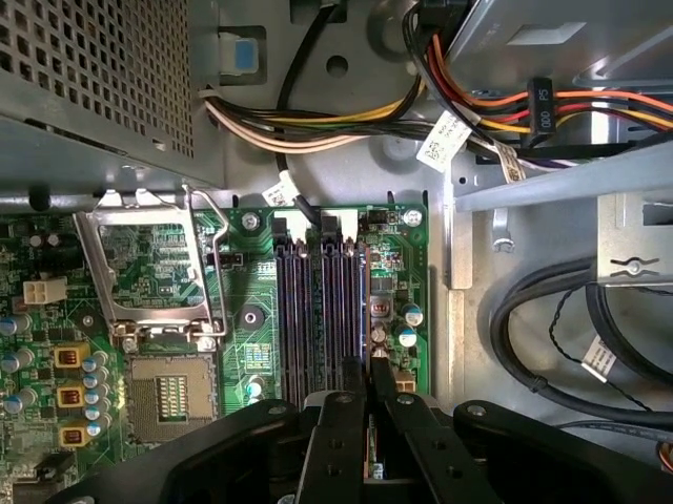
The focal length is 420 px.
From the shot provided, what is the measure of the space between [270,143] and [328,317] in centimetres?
7.9

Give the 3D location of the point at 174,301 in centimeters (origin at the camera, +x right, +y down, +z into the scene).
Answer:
(-7.3, 2.0, 18.6)

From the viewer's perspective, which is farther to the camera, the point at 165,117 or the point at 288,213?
the point at 288,213

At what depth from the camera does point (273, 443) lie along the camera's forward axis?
0.10 metres

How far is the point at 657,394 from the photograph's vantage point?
0.20m

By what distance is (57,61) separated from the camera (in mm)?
79

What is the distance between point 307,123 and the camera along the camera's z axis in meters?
0.18

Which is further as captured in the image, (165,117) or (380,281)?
(380,281)

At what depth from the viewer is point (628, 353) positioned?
169 millimetres

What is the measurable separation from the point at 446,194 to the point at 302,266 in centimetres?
7.4

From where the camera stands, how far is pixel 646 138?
0.588 ft

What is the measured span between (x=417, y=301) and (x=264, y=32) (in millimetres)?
141

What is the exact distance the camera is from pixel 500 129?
15.6cm

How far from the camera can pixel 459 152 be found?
0.18 m

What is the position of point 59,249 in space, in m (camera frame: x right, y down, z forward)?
(-0.124, -0.003, 0.184)

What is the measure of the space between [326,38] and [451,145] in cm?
8.1

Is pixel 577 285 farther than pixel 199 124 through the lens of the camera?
Yes

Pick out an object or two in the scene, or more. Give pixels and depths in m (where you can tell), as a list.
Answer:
- open CPU socket (167, 389): 0.189 m
- ram (371, 437)
